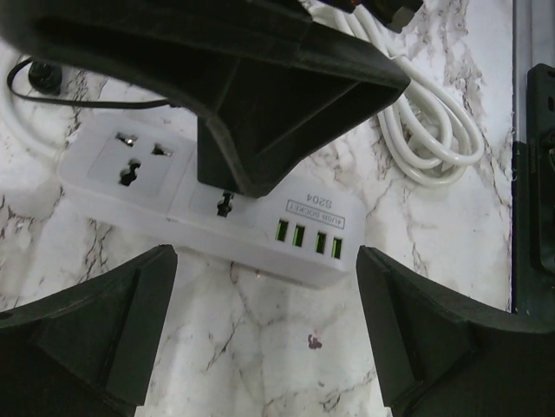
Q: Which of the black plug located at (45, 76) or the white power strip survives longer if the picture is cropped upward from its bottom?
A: the black plug
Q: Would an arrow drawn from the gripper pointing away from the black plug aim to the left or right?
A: right
